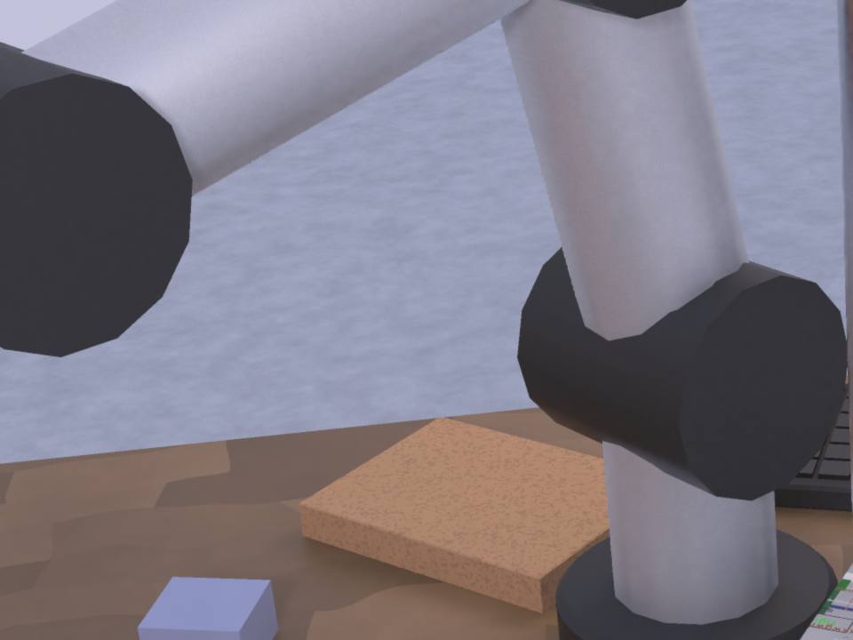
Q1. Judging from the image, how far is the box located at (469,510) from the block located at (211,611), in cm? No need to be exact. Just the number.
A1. 16

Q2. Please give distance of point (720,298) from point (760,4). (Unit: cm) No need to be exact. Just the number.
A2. 444

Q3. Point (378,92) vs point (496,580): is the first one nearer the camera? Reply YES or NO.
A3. NO

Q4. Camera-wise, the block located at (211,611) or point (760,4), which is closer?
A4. block located at (211,611)

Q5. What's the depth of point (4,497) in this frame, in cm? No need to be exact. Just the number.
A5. 119

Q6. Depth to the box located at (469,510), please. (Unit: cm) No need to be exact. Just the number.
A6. 107

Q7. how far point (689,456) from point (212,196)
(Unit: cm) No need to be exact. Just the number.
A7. 342

